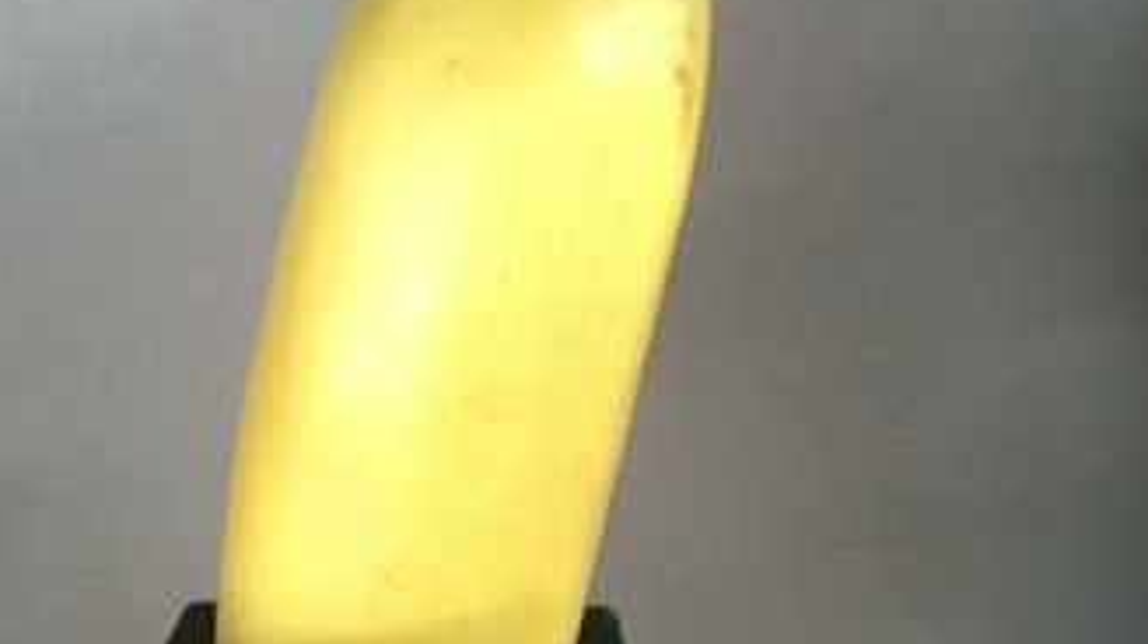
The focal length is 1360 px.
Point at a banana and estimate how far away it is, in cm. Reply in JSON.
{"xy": [495, 166], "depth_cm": 11.5}
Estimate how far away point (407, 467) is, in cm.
12.0
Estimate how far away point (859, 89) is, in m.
0.300
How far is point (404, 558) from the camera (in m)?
0.122
